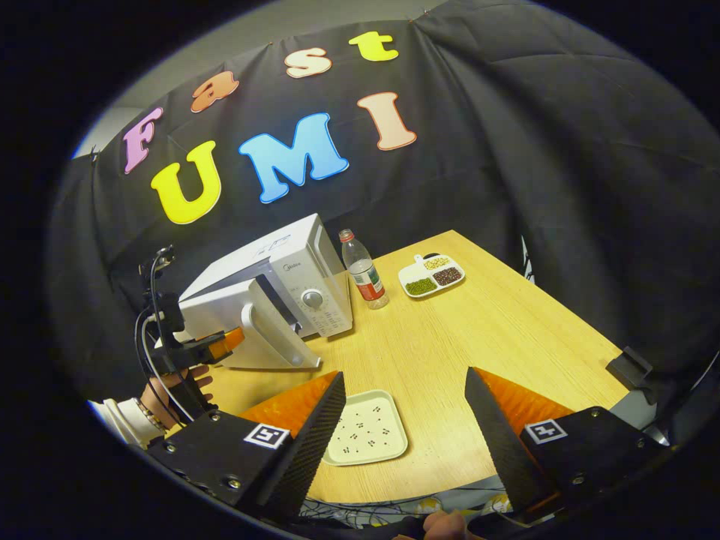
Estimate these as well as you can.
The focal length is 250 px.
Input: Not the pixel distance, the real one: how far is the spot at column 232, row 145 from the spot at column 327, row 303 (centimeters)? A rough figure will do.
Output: Roughly 72 centimeters.
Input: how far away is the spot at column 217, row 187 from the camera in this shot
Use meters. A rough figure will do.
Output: Roughly 0.71 meters.
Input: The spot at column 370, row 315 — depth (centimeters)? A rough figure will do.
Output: Roughly 57 centimeters.
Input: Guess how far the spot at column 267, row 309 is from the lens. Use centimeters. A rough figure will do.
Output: Roughly 37 centimeters.
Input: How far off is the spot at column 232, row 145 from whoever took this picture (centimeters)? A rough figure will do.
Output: Roughly 66 centimeters.
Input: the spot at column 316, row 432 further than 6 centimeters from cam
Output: Yes.
